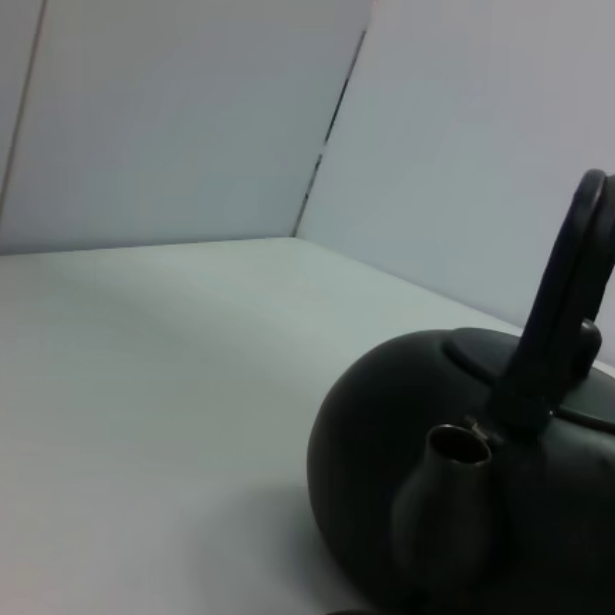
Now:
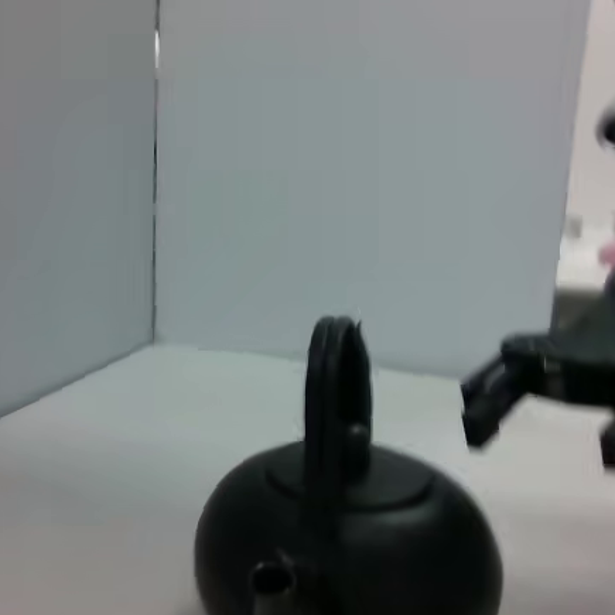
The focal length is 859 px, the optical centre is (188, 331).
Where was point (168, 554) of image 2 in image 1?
[271, 432]
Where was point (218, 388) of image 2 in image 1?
[355, 298]
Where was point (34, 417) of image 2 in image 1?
[153, 259]
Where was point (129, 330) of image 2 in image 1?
[274, 212]
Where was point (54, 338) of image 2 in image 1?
[198, 186]
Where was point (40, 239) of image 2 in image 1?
[219, 68]
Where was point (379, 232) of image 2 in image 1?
hidden
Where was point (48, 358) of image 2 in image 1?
[185, 205]
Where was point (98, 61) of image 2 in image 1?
out of view
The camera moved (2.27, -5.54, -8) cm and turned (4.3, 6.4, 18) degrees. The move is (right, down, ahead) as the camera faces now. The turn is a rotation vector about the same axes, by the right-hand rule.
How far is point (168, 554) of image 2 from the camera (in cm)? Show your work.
In image 1: (271, 432)
Lens distortion: small
Corrected for the turn = (271, 432) rotated by (-4.3, -6.4, -18) degrees = (214, 480)
Disparity in y = 480 - 554 = -74 px
Pixels from centre = 480 - 331 = 149 px
Depth = (focal length × move down - pixels from centre × move ahead) / disparity = (859 × (-5.54) - 149 × (-8)) / (-74) = (-4758.86 - (-1192)) / (-74) = -3566.86 / (-74) = 48.2 cm
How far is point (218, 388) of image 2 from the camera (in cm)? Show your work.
In image 1: (355, 298)
Lens distortion: small
Corrected for the turn = (355, 298) rotated by (-4.3, -6.4, -18) degrees = (250, 327)
Disparity in y = 327 - 388 = -61 px
Pixels from centre = 327 - 331 = -4 px
Depth = (focal length × move down - pixels from centre × move ahead) / disparity = (859 × (-5.54) - (-4) × (-8)) / (-61) = (-4758.86 - 32) / (-61) = -4790.86 / (-61) = 78.5 cm
